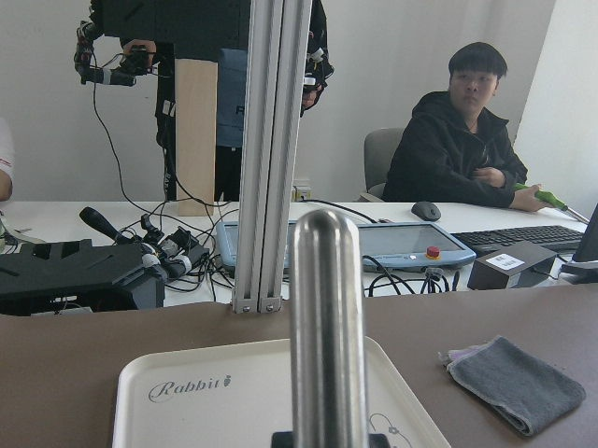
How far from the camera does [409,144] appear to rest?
1.583 meters

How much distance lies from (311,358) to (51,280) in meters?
0.603

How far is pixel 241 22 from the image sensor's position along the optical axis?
1.018 meters

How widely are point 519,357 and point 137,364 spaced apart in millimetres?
467

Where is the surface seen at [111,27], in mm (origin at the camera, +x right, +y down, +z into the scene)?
(-409, -434, 943)

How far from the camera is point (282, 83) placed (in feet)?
1.600

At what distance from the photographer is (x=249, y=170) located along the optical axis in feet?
1.711

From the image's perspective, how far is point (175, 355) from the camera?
0.497 m

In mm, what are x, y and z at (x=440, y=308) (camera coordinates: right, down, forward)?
(217, 126, 670)

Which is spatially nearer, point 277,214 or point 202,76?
point 277,214

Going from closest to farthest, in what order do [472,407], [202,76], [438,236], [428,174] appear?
[472,407] < [202,76] < [438,236] < [428,174]

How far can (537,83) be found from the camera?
2060 mm

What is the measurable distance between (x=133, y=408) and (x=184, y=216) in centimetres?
77.2

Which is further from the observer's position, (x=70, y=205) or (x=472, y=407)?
(x=70, y=205)

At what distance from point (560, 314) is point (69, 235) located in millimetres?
1001

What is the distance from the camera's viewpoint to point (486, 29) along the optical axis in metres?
2.254

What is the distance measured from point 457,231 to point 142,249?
87.8 cm

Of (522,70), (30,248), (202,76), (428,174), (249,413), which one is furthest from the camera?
(522,70)

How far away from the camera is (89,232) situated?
102.3 centimetres

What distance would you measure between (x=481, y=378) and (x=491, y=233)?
0.799 meters

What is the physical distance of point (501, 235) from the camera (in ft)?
3.978

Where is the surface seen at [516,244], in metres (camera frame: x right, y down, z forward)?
(0.521, 0.042, 1.045)

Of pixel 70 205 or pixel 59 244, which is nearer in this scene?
pixel 59 244
